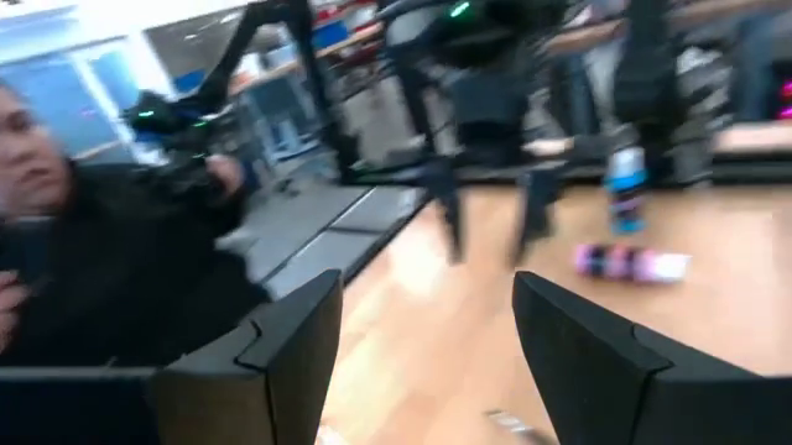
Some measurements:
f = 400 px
What's the spacing between the jaw tips and the blue paint bottle? Tell me briefly.
Something like 44.5cm.
